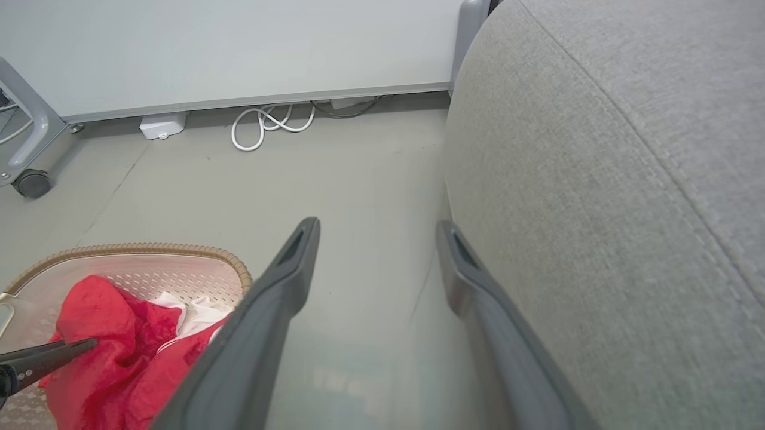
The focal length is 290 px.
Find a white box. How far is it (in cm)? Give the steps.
Position in the image: (162, 126)
Edge pixels: (140, 128), (184, 124)
Apparent size = sqrt((184 - 140)^2 + (128 - 124)^2) = 44 px
Actual size ≈ 10.0 cm
Depth = focal length * actual size / apparent size = 290 * 10.0 / 44 = 65.9 cm
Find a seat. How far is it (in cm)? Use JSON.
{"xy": [597, 180], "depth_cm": 13.9}
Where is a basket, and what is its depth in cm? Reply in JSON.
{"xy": [149, 251], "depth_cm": 32.0}
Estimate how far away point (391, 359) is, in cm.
38.4
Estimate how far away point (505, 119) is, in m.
0.218
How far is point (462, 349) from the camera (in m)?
0.387
